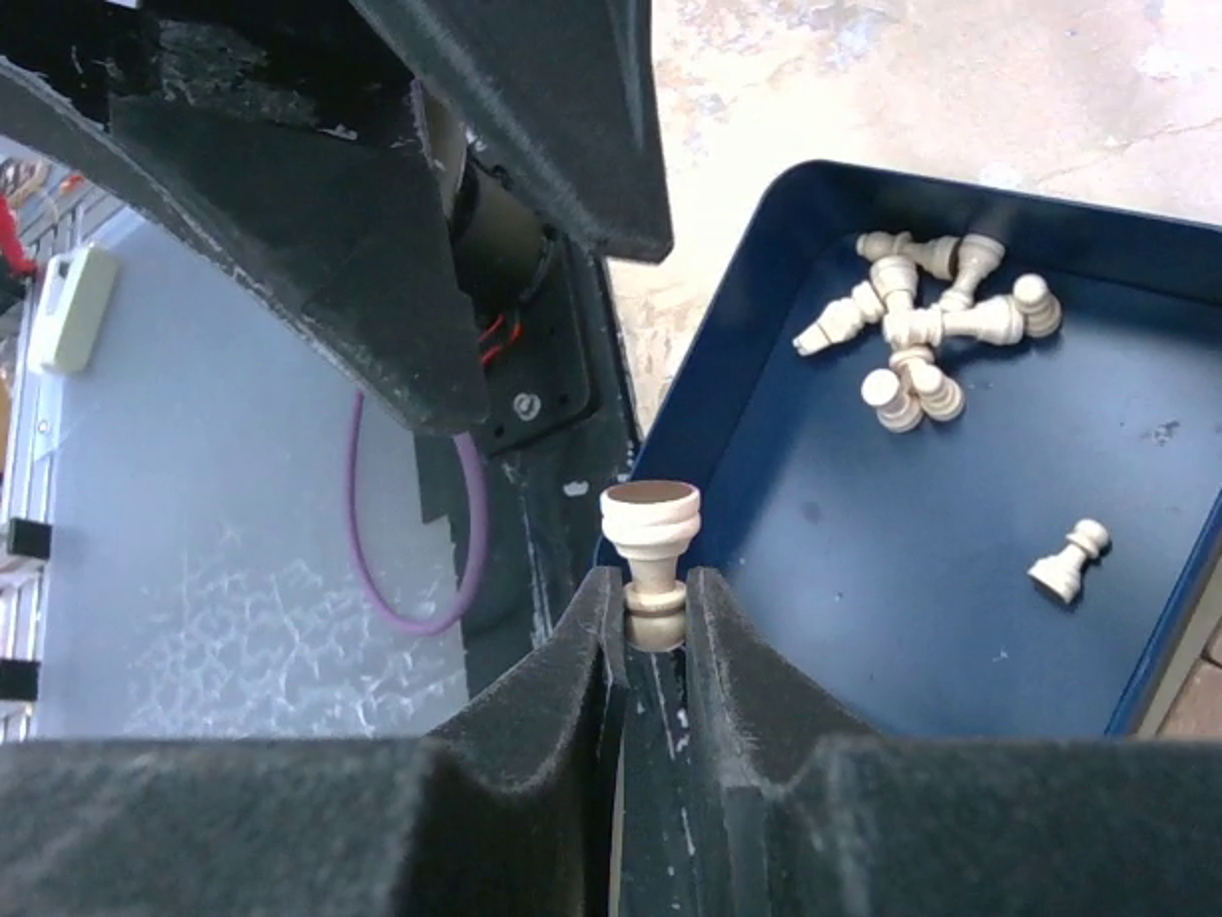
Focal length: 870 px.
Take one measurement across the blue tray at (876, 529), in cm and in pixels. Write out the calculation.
True span ≈ 18.7 cm
Edges: (707, 316), (1217, 547)
Span in the image = √((1217 - 707)² + (547 - 316)²) = 560 px
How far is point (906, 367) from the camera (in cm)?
32.1
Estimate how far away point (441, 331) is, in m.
0.158
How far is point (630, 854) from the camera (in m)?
0.348
